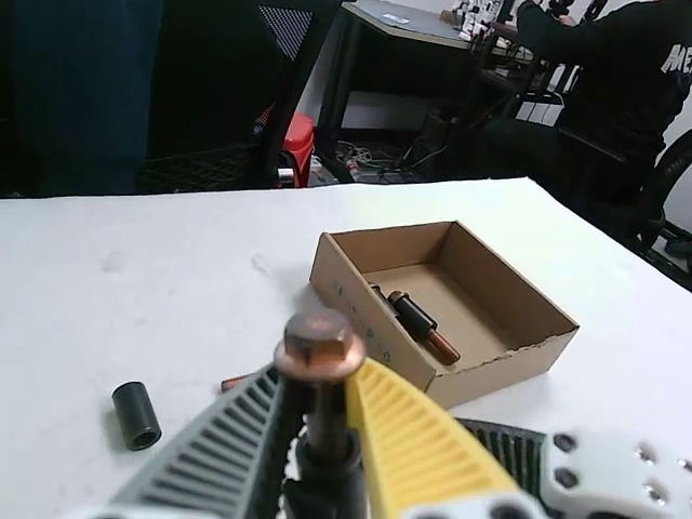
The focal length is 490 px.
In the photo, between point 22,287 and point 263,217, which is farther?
point 263,217

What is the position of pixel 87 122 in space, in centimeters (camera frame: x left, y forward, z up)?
(23.5, 44.5, 12.6)

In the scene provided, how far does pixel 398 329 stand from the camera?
1.029 ft

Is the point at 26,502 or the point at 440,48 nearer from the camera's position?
the point at 26,502

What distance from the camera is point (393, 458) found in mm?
85

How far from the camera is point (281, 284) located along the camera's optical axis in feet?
1.327

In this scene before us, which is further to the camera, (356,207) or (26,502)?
(356,207)

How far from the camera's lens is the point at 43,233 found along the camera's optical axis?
1.283 ft

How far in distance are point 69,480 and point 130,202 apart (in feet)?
0.881

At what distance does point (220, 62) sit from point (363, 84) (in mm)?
1826

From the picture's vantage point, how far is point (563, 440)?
0.126m

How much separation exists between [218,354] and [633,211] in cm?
160.4

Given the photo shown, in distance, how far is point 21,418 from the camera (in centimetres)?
26.5

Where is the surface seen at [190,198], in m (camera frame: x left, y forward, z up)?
(0.152, 0.478, 0.062)

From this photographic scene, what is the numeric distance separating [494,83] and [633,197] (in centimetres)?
72.0

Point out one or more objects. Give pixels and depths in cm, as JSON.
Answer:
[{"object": "bolt", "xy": [319, 347], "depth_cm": 10.7}]

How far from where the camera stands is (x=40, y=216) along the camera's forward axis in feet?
1.331

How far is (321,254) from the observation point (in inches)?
15.32
